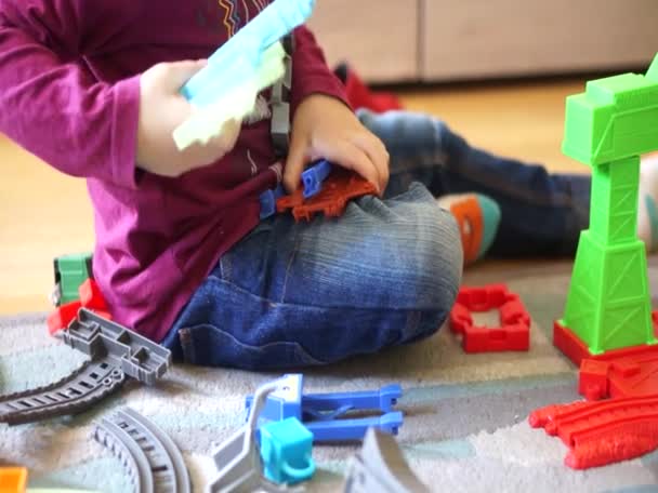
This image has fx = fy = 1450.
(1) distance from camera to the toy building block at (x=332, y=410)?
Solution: About 102.9 cm.
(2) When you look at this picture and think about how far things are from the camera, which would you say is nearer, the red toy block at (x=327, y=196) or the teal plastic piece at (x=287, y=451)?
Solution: The teal plastic piece sits closer.
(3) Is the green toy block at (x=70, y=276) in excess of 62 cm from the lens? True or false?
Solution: true
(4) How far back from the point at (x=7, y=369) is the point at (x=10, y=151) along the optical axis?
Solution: Just about 48.6 cm.
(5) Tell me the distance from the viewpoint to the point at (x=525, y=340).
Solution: Approximately 111.9 cm.
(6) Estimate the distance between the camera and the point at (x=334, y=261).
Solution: The point at (x=334, y=261) sits about 107.3 cm away.
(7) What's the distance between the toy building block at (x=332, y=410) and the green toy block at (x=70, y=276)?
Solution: I get 26.8 cm.
